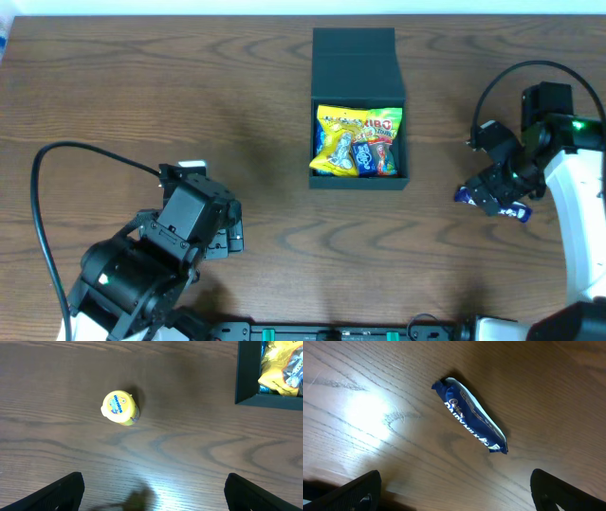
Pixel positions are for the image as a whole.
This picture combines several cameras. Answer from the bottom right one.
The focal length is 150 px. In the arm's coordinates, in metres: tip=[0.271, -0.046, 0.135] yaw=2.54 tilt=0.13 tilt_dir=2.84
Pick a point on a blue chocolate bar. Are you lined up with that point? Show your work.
Blue chocolate bar: at (469, 414)
Spot straight below the gripper: (441, 411)
Gap right in the picture ≈ 0.038 m
Gap up in the picture ≈ 0.001 m
Picture right, in the arm's axes = (cos(yaw), sin(yaw)) = (cos(2.54), sin(2.54)) = (-0.824, 0.566)
Picture up, in the arm's axes = (-sin(yaw), cos(yaw)) = (-0.566, -0.824)
Move = gap right × picture right + gap up × picture up = 0.038 × (-0.824, 0.566) + 0.001 × (-0.566, -0.824) = (-0.032, 0.021) m
Target = tip + move = (0.271, -0.046) + (-0.032, 0.021) = (0.239, -0.025) m
Distance to move = √((-0.032)² + 0.021²) = 0.038 m
Lined up (within 0.02 m)? 0.038 ≥ 0.02, so no
